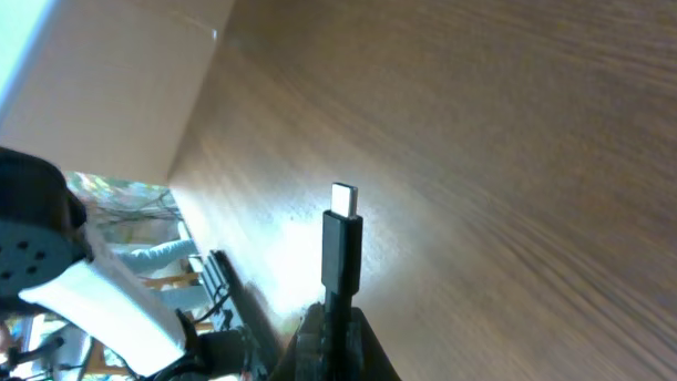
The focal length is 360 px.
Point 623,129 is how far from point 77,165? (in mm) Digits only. 965
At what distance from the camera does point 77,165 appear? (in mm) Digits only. 804
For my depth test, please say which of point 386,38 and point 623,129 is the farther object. point 386,38
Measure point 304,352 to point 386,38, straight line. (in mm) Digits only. 456
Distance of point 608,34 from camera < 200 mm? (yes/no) no
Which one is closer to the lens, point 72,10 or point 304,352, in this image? point 304,352
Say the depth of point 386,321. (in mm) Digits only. 395
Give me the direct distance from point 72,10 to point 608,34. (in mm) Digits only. 823
